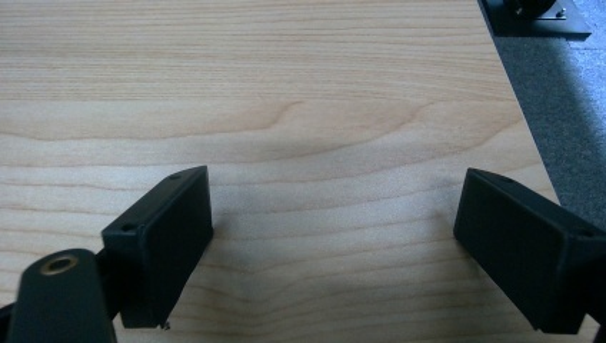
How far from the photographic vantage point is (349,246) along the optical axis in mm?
103

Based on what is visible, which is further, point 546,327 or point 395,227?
point 395,227

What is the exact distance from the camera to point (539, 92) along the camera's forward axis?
949mm

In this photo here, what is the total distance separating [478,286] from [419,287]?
19 millimetres

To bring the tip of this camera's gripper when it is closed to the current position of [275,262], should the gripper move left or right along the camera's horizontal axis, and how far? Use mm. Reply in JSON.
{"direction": "left", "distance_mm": 18}

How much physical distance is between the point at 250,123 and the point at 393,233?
68mm

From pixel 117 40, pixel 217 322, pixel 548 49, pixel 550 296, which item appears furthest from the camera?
pixel 548 49

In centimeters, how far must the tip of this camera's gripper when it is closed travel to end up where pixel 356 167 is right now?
1.4

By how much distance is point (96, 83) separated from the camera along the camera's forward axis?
133 millimetres

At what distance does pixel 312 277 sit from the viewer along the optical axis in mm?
99

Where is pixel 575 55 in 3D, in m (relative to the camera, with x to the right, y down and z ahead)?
(0.896, -0.382, 1.015)

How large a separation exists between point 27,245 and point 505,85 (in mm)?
193

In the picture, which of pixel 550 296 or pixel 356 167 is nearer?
pixel 550 296

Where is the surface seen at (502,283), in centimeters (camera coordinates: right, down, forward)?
(4.7, 2.7, 7.3)

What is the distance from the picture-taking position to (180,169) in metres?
0.113

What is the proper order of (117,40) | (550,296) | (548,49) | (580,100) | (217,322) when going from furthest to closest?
(548,49) > (580,100) > (117,40) > (217,322) > (550,296)

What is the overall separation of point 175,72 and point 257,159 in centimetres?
5.9

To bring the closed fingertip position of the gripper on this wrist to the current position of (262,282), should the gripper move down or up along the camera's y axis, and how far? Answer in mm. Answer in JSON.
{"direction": "down", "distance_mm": 29}

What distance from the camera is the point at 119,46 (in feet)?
0.470

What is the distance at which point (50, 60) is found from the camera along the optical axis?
13.9 centimetres

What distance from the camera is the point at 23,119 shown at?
0.410 ft

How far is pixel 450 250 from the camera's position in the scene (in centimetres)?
10.3

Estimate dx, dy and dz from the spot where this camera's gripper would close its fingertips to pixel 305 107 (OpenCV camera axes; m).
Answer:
(-0.008, -0.033, 0.015)

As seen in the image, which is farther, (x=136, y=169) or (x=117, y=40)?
(x=117, y=40)

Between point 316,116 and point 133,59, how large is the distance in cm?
8.8

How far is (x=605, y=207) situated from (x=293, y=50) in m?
1.026

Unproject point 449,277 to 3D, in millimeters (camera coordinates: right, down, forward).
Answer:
(47, 34, 99)
